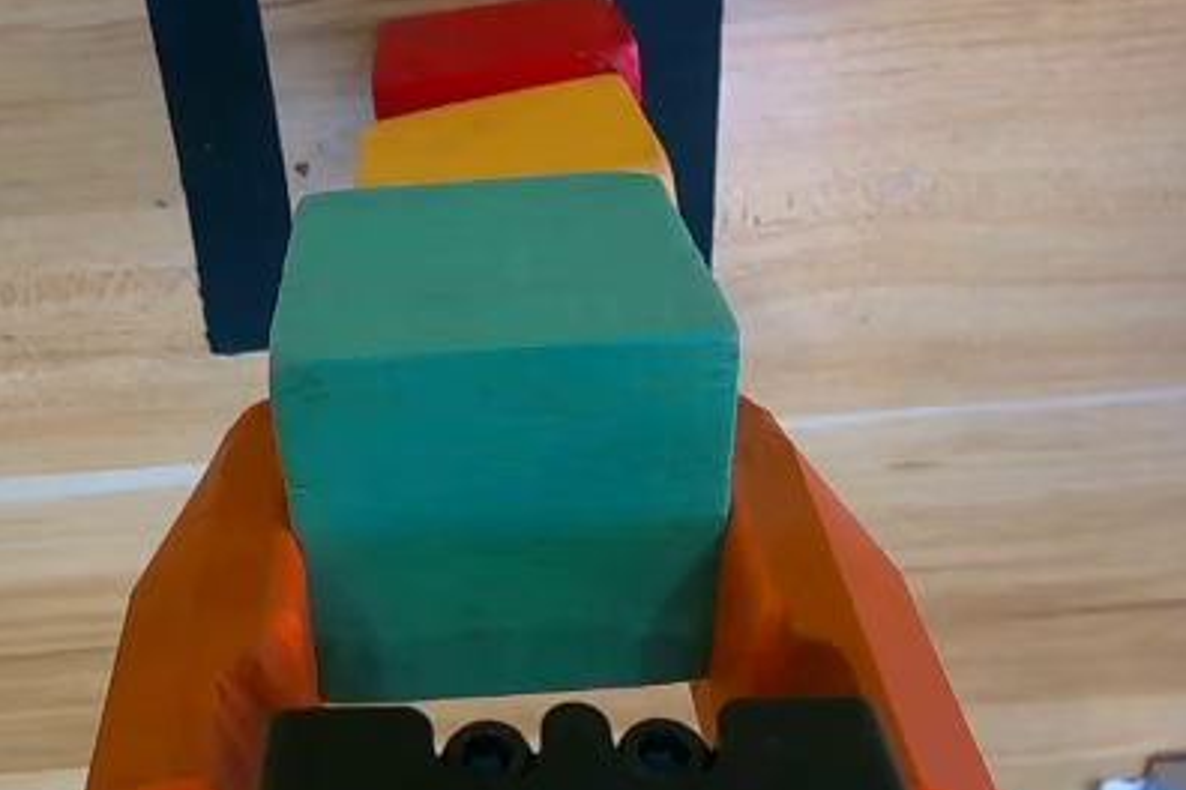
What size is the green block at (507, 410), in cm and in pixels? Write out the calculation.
Real size ≈ 5.2 cm
Opposite edges: (492, 183), (527, 688)
Apparent size = √((527 - 492)² + (688 - 183)²) = 506 px
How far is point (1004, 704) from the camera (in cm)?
29.6
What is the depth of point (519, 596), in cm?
11.2
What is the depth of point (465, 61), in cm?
18.0
